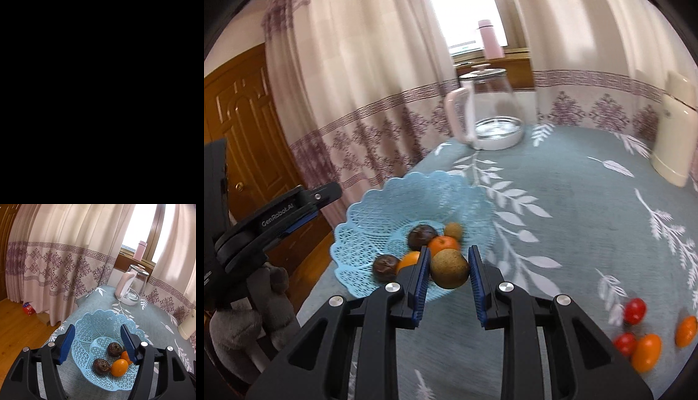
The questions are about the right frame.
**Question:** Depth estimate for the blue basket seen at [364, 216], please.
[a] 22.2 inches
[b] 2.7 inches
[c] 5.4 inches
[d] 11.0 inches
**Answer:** d

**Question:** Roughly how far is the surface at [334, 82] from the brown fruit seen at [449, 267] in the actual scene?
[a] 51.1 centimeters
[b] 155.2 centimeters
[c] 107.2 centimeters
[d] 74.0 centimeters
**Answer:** c

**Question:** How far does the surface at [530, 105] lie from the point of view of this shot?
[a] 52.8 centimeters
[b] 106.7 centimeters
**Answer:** a

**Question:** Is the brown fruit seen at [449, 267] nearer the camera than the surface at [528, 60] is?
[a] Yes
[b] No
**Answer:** a

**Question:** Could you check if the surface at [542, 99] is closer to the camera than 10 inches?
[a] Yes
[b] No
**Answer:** b

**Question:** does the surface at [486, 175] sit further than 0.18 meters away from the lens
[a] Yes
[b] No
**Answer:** a

